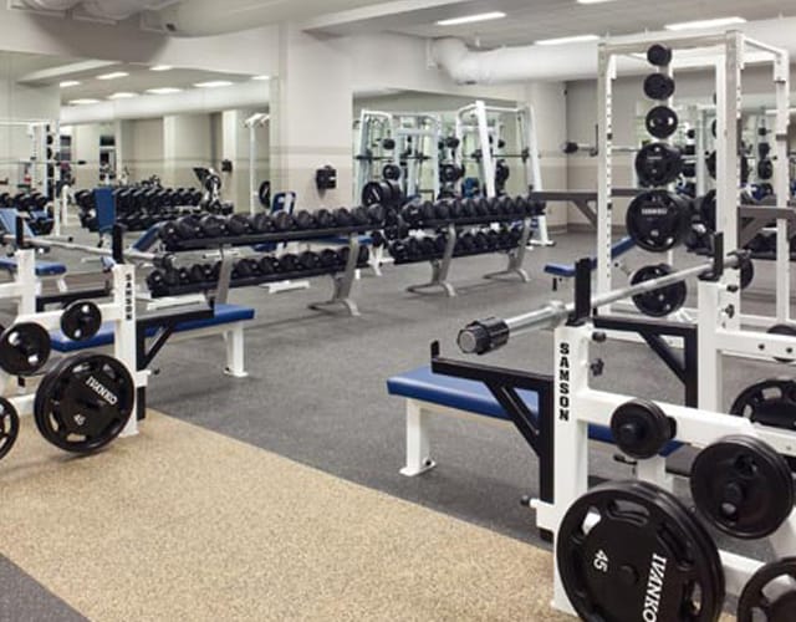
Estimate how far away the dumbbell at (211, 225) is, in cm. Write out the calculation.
Edges: (199, 226), (225, 226)
Physical size ~ 16.0 cm
Size in pixels = 225 - 199 = 26 px
Focal length ~ 830 px
Distance = focal length * physical size / size in pixels = 830 * 16.0 / 26 = 510.8 cm
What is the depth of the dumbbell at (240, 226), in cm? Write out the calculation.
Edges: (226, 224), (250, 224)
Physical size ~ 15.1 cm
Size in pixels = 250 - 226 = 24 px
Distance = focal length * physical size / size in pixels = 830 * 15.1 / 24 = 522.2 cm
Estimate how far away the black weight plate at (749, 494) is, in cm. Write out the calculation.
Edges: (690, 487), (795, 487)
Physical size ~ 20.4 cm
Size in pixels = 795 - 690 = 105 px
Distance = focal length * physical size / size in pixels = 830 * 20.4 / 105 = 161.3 cm
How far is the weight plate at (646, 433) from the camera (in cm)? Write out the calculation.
Edges: (609, 428), (676, 428)
Physical size ~ 14.0 cm
Size in pixels = 676 - 609 = 67 px
Distance = focal length * physical size / size in pixels = 830 * 14.0 / 67 = 173.4 cm
